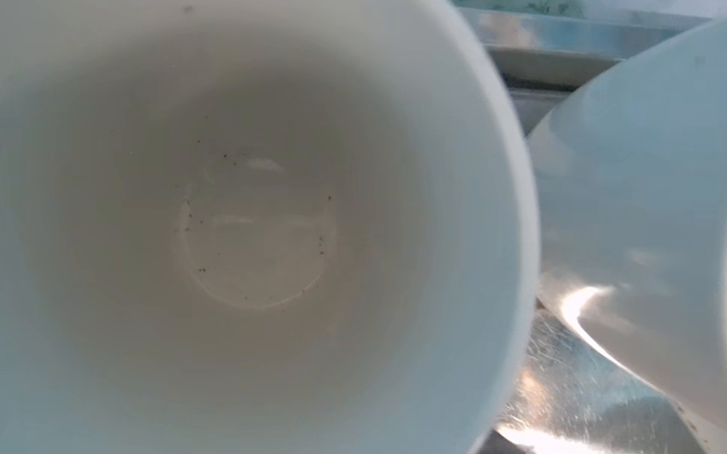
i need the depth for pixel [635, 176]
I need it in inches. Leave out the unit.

4.0

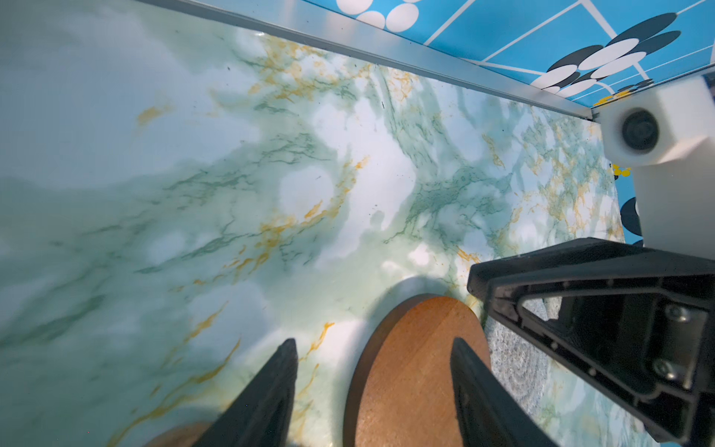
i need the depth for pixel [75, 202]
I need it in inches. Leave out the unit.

3.2

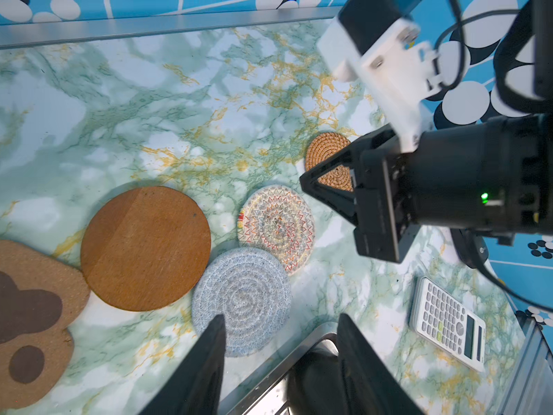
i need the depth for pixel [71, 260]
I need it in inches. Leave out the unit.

8.2

